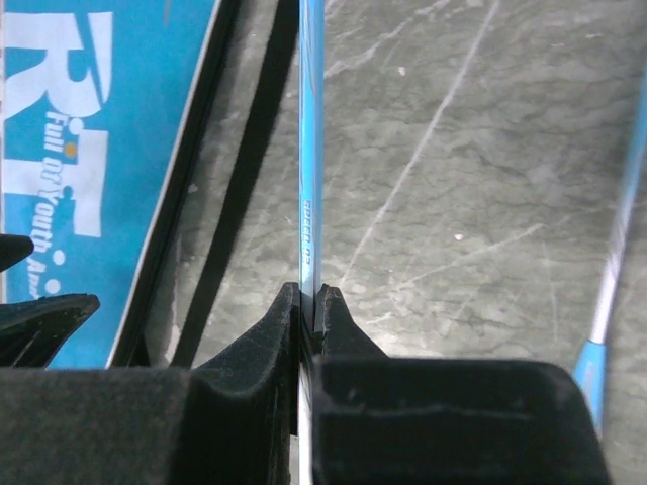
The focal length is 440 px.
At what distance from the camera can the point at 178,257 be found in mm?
353

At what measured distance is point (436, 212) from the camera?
0.882 feet

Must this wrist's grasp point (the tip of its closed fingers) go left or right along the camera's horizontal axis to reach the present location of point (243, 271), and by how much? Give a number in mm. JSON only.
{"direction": "left", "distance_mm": 58}

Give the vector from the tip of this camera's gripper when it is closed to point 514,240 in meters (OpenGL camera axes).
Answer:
(0.113, 0.019, -0.103)

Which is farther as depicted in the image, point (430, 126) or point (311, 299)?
point (430, 126)

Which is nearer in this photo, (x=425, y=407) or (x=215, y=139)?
(x=425, y=407)

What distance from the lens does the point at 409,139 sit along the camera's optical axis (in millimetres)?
271

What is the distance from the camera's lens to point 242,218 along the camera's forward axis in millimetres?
325

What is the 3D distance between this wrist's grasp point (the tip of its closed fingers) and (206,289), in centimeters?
21.5

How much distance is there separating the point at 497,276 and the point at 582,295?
0.150 ft

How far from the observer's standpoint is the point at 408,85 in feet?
0.879

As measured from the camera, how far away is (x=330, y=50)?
28.7cm

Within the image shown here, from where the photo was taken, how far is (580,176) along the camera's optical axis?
0.235 m

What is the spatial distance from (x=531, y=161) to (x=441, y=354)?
0.421 ft

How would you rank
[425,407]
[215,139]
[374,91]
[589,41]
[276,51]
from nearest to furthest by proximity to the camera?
[425,407] → [589,41] → [374,91] → [276,51] → [215,139]

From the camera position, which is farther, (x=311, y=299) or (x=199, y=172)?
(x=199, y=172)

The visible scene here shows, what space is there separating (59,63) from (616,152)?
15.52 inches

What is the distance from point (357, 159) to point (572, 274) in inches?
5.71

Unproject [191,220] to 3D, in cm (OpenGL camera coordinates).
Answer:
(-10.3, 1.7, -34.5)

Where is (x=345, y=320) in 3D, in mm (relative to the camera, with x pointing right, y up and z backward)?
(5, -19, -106)

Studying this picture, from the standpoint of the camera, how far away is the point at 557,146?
23.9 cm

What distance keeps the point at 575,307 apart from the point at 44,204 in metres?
0.391

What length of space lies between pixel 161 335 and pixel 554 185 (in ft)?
1.027

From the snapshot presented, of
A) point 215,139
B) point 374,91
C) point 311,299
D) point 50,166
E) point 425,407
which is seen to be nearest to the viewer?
point 425,407

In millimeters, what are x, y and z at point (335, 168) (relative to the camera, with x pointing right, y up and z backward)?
(8, 50, -293)

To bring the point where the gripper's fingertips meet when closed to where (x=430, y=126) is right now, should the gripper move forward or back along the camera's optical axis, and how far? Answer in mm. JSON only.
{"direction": "forward", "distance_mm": 116}

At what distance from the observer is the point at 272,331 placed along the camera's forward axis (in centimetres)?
9.8
